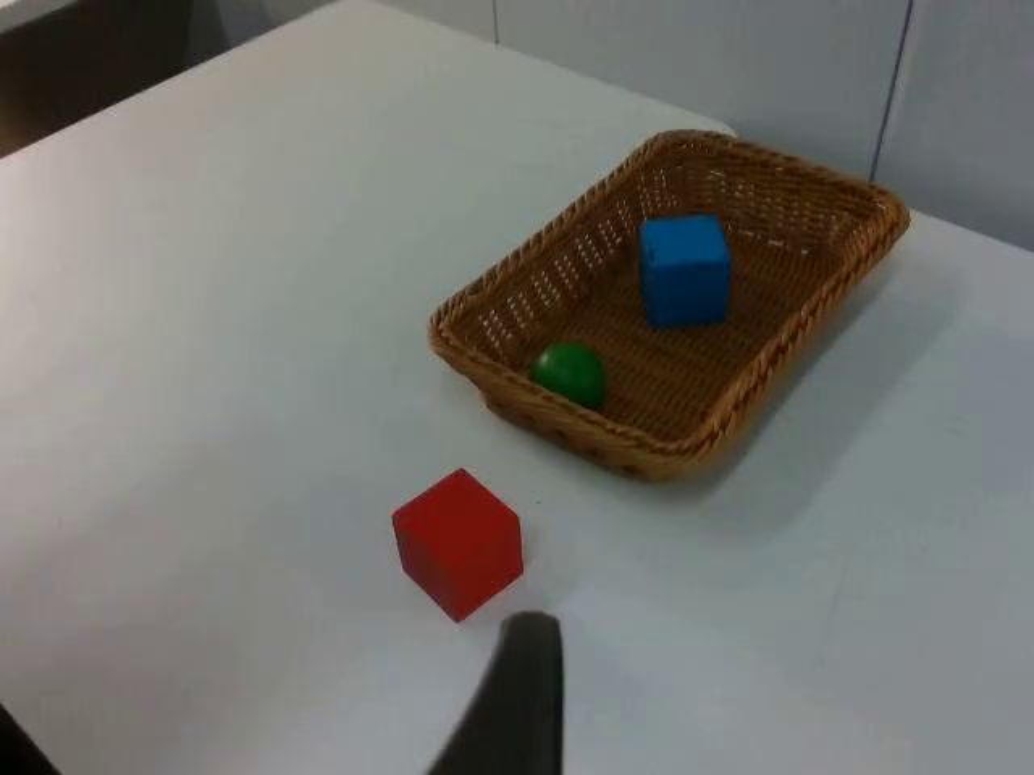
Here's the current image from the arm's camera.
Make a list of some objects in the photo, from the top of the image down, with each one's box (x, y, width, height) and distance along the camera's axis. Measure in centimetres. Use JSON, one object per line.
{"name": "brown wicker basket", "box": [430, 131, 480, 349], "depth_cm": 68.2}
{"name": "blue cube", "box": [640, 216, 92, 112], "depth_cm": 60.1}
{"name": "green ball", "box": [532, 342, 74, 66], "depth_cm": 56.5}
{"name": "red cube", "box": [393, 470, 130, 152], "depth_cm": 48.7}

